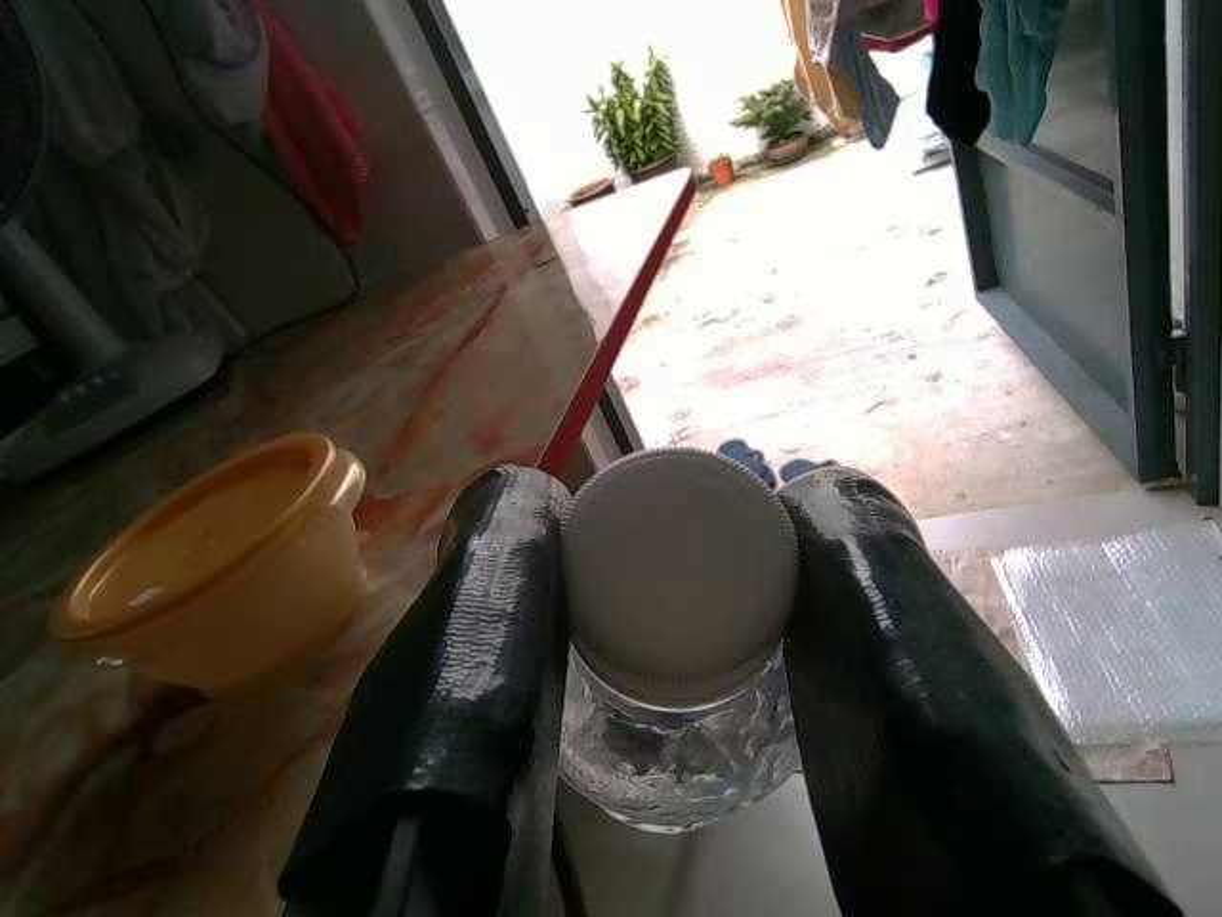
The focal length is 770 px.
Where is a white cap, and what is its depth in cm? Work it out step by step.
Location: (680, 545)
Endpoints: (680, 449), (680, 705)
Apparent size = 705 - 449 = 256 px
Actual size ≈ 2.9 cm
Depth = focal length · actual size / apparent size = 770 · 2.9 / 256 = 8.7 cm
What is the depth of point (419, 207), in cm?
98.3
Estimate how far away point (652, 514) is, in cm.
8.8
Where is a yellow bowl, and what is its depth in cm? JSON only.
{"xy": [235, 577], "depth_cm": 27.6}
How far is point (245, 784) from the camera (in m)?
0.267
